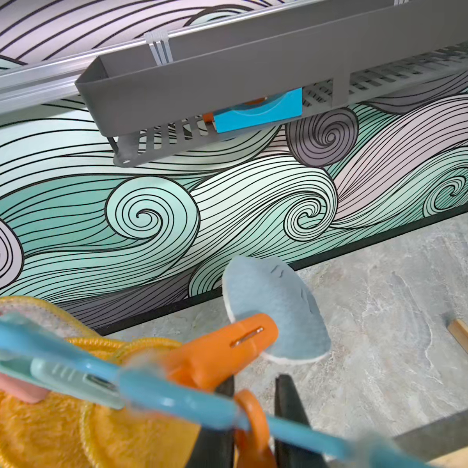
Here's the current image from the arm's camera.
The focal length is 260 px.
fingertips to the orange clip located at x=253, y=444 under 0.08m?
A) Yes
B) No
A
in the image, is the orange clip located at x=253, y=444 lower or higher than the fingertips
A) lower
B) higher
A
